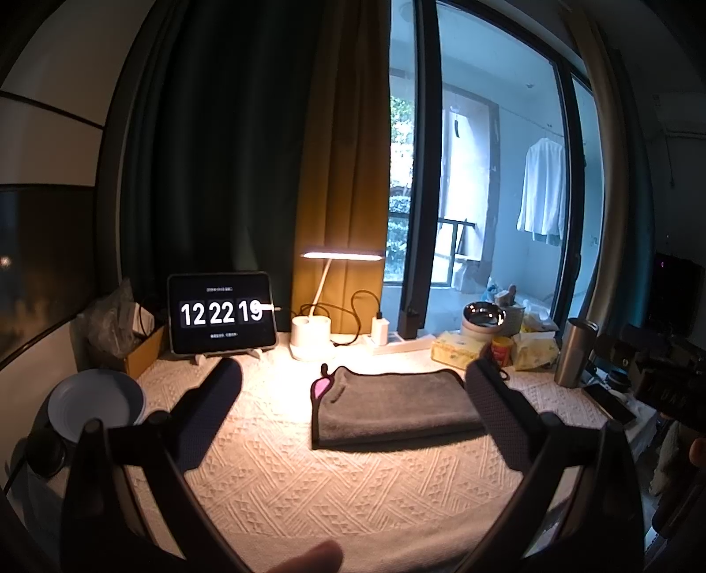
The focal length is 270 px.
Tell me the distance from the viewpoint to the spot at pixel (291, 454). I need it in centimetres. Round it. Don't use digits.
Thirty-one centimetres.
Estimate depth: the spot at pixel (150, 390). I need it in centimetres. Round it. Don't use digits.
Thirty-six centimetres.
Depth estimate for the spot at pixel (320, 150), please. I need it in centimetres. Round it. Don't use digits.
Fifty-five centimetres.
For this image, determine the depth of the spot at pixel (354, 311). I need it in centimetres. Round it. Don't use digits.
Sixty-nine centimetres.
Is the spot at pixel (392, 410) set back farther from the camera than the spot at pixel (406, 233)?
No.
Length of the straight line joining the spot at pixel (354, 311) and the spot at pixel (406, 233)? I need it in centimetres. Round it. Don't use digits.
Thirty-three centimetres.
